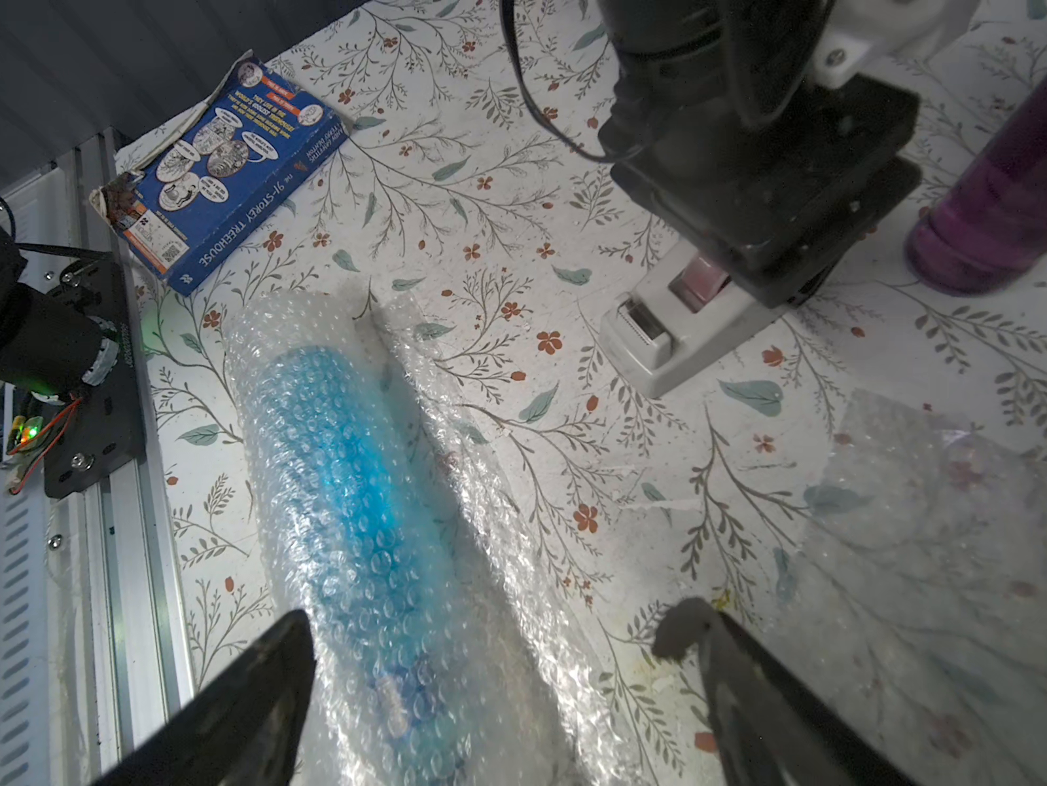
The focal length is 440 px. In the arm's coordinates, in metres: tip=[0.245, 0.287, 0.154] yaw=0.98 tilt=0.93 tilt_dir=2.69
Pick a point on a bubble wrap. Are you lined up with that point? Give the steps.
Bubble wrap: at (406, 486)
Spot straight below the gripper: (563, 625)
Gap right in the picture ≈ -0.078 m
Gap up in the picture ≈ 0.061 m
Picture right, in the arm's axes = (cos(yaw), sin(yaw)) = (cos(0.98), sin(0.98)) = (0.557, 0.830)
Picture up, in the arm's axes = (-sin(yaw), cos(yaw)) = (-0.830, 0.557)
Move = gap right · picture right + gap up · picture up = -0.078 · (0.557, 0.830) + 0.061 · (-0.830, 0.557) = (-0.094, -0.031) m
Target = tip + move = (0.245, 0.287) + (-0.094, -0.031) = (0.151, 0.256) m
Distance to move = √((-0.094)² + (-0.031)²) = 0.099 m
Lined up (within 0.02 m)? 0.099 ≥ 0.02, so no
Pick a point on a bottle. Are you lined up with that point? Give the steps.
Bottle: at (1025, 211)
Spot straight below the gripper: (563, 625)
Gap right in the picture ≈ 0.210 m
Gap up in the picture ≈ 0.152 m
Picture right, in the arm's axes = (cos(yaw), sin(yaw)) = (cos(0.98), sin(0.98)) = (0.557, 0.830)
Picture up, in the arm's axes = (-sin(yaw), cos(yaw)) = (-0.830, 0.557)
Move = gap right · picture right + gap up · picture up = 0.210 · (0.557, 0.830) + 0.152 · (-0.830, 0.557) = (-0.009, 0.259) m
Target = tip + move = (0.245, 0.287) + (-0.009, 0.259) = (0.236, 0.546) m
Distance to move = √((-0.009)² + 0.259²) = 0.259 m
Lined up (within 0.02 m)? 0.259 ≥ 0.02, so no
